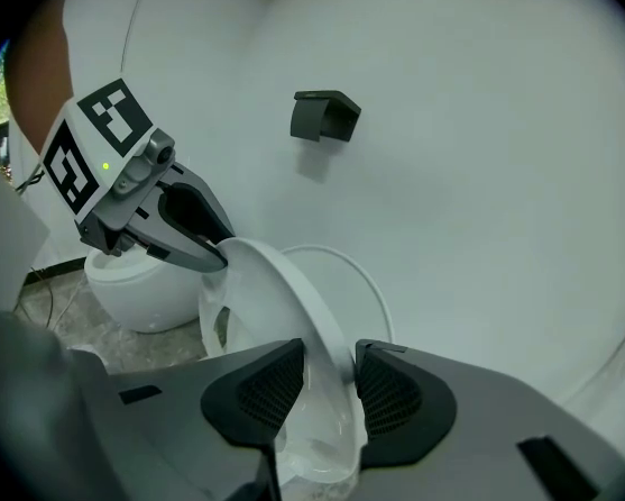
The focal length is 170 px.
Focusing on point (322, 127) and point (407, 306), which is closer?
point (407, 306)

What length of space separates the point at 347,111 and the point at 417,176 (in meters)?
0.249

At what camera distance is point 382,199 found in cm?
38.9

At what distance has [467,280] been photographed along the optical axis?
275 mm

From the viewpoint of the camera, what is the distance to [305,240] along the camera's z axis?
600mm

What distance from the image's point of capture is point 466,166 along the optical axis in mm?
244

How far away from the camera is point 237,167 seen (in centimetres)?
89.0

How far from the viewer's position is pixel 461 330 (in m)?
0.287

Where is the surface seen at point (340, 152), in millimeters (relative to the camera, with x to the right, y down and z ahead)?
(76, -285, 445)

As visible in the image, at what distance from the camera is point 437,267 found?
0.320 metres

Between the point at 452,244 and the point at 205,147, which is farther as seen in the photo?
the point at 205,147

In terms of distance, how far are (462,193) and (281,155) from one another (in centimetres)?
61.7

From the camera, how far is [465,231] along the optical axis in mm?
269

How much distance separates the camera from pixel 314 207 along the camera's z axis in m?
0.547

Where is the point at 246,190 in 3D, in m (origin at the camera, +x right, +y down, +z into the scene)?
(-0.349, -0.314, 0.843)

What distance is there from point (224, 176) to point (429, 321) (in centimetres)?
126.5

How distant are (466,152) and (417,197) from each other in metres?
0.145

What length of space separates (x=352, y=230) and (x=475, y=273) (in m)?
0.323

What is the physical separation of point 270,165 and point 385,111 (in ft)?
1.600

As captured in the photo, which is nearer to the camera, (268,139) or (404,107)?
(404,107)

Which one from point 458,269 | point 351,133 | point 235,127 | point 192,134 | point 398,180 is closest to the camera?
point 458,269

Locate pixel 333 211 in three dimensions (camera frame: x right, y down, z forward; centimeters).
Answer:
(6.3, -11.7, 49.8)

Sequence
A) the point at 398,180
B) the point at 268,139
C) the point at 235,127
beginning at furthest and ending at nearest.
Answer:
the point at 235,127 > the point at 268,139 > the point at 398,180
